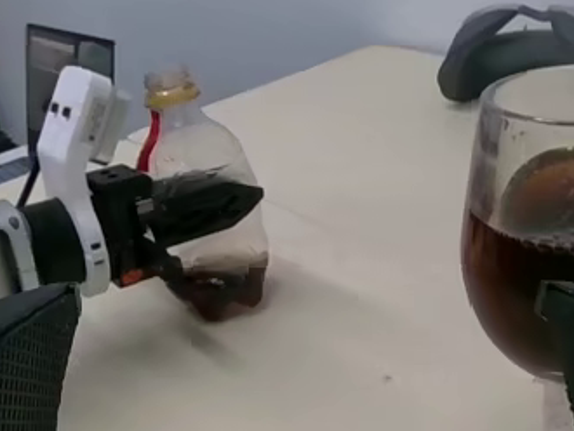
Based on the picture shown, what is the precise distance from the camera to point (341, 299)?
0.43 m

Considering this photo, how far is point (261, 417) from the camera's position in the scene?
13.49 inches

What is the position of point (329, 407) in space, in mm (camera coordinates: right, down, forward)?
(22, 98, 345)

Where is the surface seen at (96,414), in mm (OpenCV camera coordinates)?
(-100, 106, 352)

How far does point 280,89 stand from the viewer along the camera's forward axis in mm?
850

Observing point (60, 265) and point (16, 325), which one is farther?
point (60, 265)

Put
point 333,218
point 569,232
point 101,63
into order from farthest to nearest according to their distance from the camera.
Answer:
point 101,63 > point 333,218 > point 569,232

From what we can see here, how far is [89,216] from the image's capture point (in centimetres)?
36.8

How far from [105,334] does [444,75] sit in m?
0.45

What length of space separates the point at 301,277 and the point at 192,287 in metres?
0.08

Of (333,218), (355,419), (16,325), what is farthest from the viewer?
(333,218)

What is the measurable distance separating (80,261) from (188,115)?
10.7 centimetres

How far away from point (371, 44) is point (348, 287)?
58.0 centimetres

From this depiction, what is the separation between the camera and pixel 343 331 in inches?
15.73

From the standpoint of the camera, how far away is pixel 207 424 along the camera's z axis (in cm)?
34.0

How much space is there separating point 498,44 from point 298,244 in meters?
0.33

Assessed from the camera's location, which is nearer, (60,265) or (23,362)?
(23,362)

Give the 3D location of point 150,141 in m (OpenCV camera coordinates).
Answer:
(-0.082, -0.044, 0.414)

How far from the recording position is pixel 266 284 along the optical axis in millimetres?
453

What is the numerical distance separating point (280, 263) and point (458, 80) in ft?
1.08

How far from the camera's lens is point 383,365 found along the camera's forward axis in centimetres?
36.9

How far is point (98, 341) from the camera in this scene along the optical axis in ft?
1.35

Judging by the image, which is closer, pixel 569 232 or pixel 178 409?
pixel 569 232
